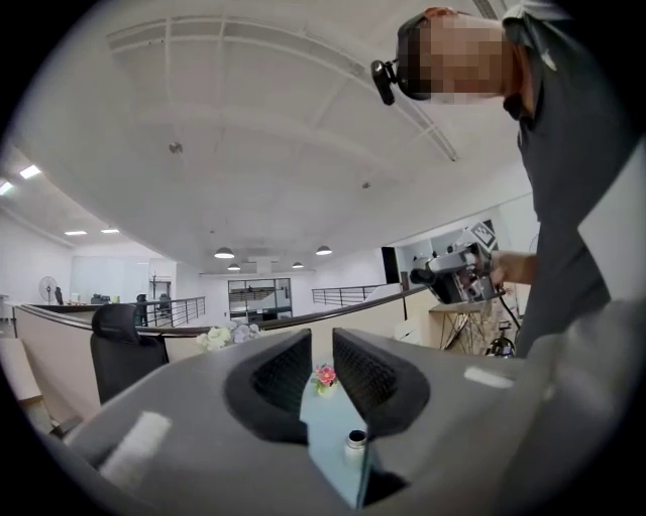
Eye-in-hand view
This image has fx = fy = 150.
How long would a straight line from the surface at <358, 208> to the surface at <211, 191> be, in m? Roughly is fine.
3.6 m.
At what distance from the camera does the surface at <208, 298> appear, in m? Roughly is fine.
5.4 m.
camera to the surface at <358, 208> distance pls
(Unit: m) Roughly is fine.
4.0 m.
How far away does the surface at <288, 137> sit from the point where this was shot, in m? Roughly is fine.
2.0 m.
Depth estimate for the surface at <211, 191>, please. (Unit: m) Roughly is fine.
2.7 m.
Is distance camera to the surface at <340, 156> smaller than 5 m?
Yep.
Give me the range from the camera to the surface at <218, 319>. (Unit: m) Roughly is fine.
5.3 m.
